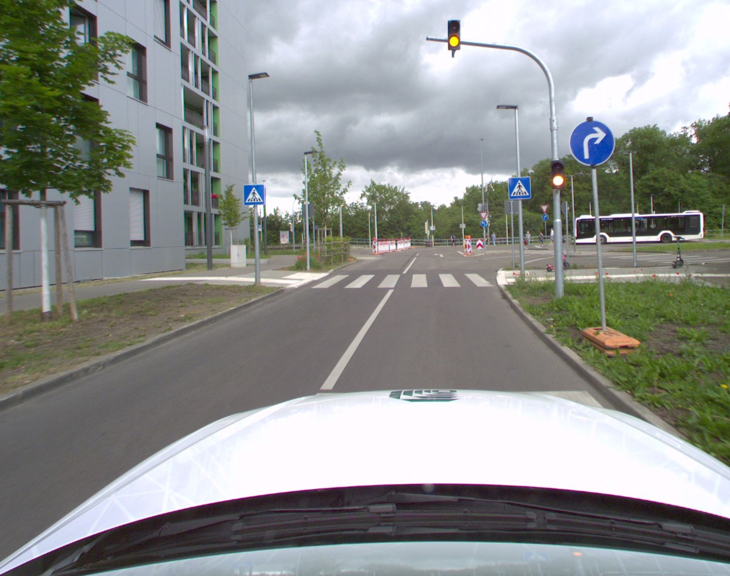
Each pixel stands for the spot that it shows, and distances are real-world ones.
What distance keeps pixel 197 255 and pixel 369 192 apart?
43.5m

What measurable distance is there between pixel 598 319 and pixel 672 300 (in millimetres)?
1367

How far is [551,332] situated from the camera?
576 cm

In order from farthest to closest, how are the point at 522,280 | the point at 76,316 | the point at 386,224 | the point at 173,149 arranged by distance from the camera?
the point at 386,224 > the point at 173,149 > the point at 522,280 > the point at 76,316

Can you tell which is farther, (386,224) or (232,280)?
(386,224)

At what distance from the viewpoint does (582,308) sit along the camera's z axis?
654 cm

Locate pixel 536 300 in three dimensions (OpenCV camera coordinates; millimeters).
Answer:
(3830, 274, 8815)

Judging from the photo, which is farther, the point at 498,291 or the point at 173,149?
the point at 173,149

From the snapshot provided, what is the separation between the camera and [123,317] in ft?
26.1

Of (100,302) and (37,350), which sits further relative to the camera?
(100,302)

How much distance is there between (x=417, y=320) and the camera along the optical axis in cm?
757

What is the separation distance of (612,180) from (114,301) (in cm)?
8422

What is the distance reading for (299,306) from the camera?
9.50 metres

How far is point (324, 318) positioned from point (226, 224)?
2415 centimetres

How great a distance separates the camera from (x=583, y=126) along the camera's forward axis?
486 cm

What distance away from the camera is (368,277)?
15.4m

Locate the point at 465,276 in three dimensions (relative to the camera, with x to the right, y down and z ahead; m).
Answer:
(3.74, -0.42, 14.76)

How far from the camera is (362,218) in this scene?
70.8 m

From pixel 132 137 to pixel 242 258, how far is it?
1299 cm

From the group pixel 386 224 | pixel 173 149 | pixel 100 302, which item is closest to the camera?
pixel 100 302

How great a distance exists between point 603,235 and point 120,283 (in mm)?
40705

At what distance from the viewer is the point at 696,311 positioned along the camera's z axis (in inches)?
223

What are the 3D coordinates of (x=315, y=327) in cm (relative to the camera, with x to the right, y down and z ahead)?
(-79, 64, 741)
